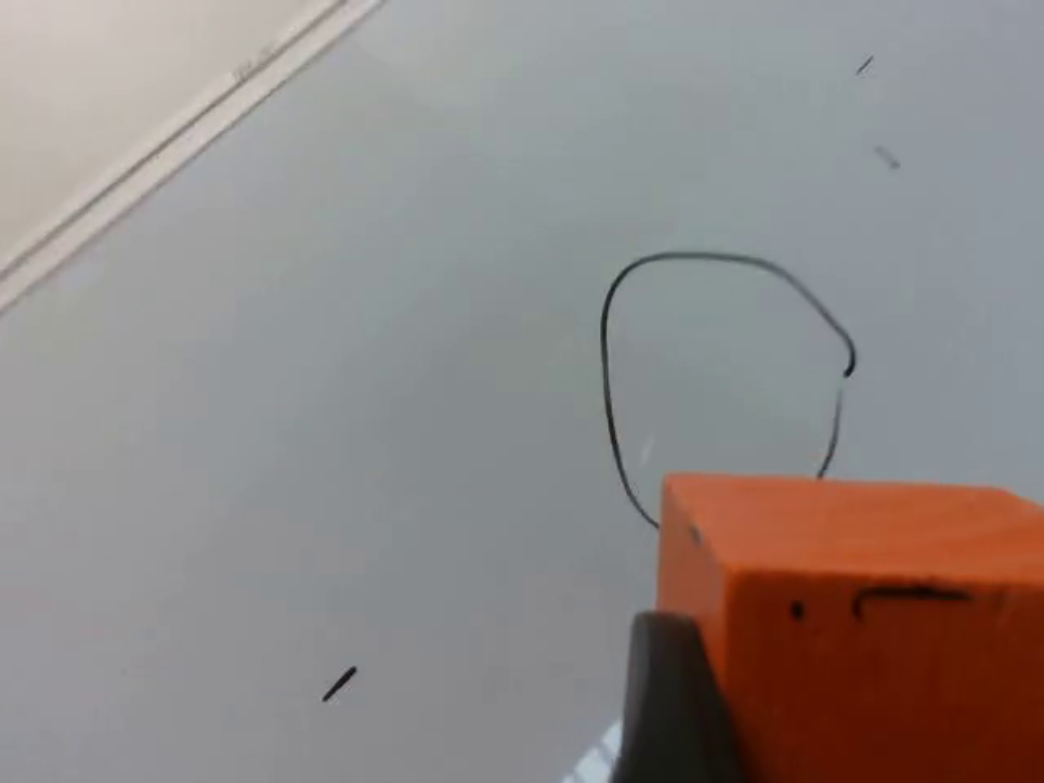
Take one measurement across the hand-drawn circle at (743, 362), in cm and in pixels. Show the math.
True size ≈ 9.1 cm
Opposite edges: (605, 406), (845, 330)
Size in pixels = √((845 - 605)² + (406 - 330)²) = 252 px
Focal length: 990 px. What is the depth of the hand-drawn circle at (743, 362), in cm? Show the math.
Depth = focal length × true size / size in pixels = 990 × 9.1 / 252 = 35.8 cm
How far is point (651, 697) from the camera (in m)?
0.094
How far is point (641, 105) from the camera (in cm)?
37.5
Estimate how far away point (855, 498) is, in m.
0.137
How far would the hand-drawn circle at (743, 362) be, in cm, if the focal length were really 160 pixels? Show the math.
Depth = focal length × true size / size in pixels = 160 × 9.1 / 252 = 5.8 cm
